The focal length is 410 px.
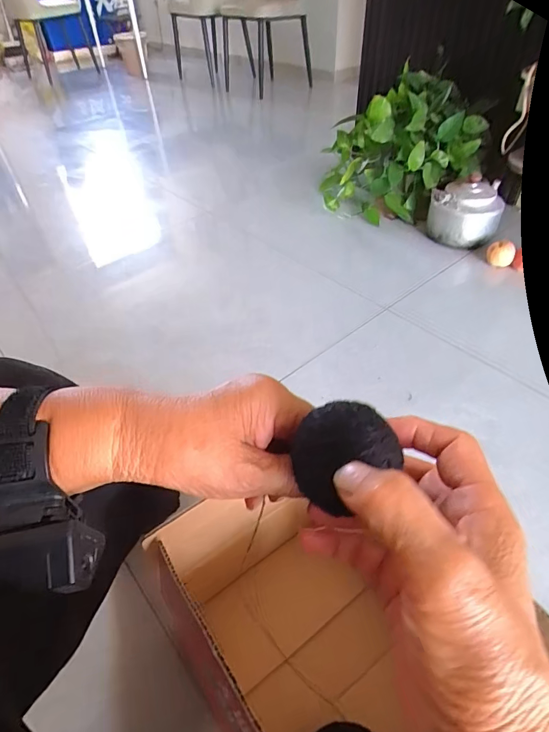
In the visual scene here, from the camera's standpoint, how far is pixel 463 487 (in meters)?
0.188

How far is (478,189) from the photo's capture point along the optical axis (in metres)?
1.171

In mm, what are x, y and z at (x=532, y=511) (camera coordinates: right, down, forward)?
(417, 234, 663)

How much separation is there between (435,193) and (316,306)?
48.6 cm

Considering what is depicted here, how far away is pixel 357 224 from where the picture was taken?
142.5cm

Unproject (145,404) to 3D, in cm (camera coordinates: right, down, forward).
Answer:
(-7.1, 2.1, 22.6)

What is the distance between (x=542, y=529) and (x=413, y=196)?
110.3 cm

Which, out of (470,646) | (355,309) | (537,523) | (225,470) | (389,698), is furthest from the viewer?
(355,309)

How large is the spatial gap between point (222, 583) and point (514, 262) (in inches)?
43.72

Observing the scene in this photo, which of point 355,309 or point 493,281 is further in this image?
point 355,309

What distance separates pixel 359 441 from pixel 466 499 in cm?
5.3

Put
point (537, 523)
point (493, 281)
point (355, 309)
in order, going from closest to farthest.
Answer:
1. point (537, 523)
2. point (493, 281)
3. point (355, 309)

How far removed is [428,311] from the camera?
1.062m

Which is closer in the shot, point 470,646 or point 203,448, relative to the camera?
point 470,646

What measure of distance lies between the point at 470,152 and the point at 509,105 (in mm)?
280

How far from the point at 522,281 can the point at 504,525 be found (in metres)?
1.138

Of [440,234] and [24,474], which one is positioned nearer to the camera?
[24,474]

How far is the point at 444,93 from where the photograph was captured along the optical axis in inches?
50.99

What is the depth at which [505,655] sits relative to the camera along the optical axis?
128 millimetres

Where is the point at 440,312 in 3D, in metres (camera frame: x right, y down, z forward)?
(0.424, -0.137, 1.052)

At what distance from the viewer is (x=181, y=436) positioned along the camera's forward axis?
0.687 ft

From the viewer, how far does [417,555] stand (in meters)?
0.143

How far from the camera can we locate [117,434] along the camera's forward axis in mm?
215
